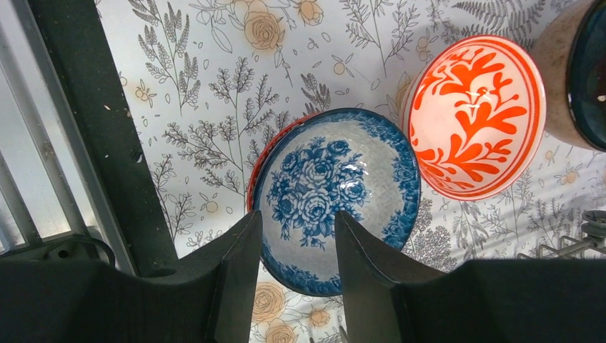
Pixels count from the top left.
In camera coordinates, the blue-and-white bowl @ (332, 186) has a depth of 23.3 centimeters.
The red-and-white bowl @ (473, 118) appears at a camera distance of 25.9 centimeters.
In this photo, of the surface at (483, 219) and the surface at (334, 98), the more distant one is the surface at (483, 219).
